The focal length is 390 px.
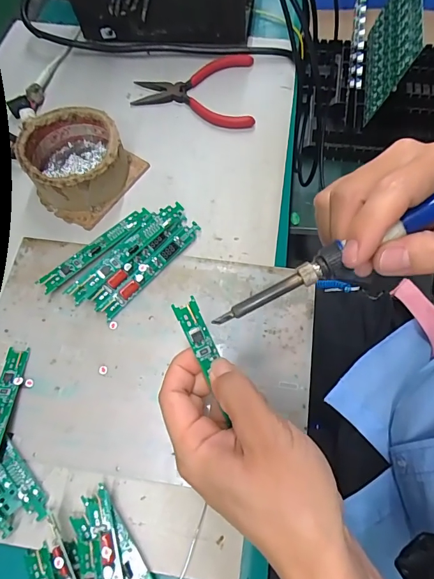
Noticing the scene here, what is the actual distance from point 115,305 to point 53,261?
0.234 feet

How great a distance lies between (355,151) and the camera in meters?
0.671

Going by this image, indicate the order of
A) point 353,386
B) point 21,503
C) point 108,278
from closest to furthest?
point 21,503, point 108,278, point 353,386

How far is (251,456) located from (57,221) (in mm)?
264

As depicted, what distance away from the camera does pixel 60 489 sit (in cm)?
26.6

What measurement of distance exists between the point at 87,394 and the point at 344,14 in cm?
124.1

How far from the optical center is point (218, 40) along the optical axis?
404 millimetres

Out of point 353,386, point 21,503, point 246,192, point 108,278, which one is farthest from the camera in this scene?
point 353,386

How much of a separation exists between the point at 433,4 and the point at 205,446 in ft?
4.416

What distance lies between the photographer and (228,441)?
21.1 cm

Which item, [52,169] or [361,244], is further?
[52,169]

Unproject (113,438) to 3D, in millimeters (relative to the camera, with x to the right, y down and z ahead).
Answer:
(-74, 106, 274)

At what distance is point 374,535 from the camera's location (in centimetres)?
38.0

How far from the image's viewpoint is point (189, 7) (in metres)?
0.379

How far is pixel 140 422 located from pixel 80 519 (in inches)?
2.72

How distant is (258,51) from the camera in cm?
39.9

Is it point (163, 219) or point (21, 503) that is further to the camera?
point (163, 219)

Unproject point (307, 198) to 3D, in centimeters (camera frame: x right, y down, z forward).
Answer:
(15.4, -15.5, 65.9)

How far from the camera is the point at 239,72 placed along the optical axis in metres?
0.402

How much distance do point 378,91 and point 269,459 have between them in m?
0.631

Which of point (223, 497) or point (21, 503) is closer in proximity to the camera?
point (223, 497)

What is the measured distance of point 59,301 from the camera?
0.316 m

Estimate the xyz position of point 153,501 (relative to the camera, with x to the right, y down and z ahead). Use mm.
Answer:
(-43, 143, 261)
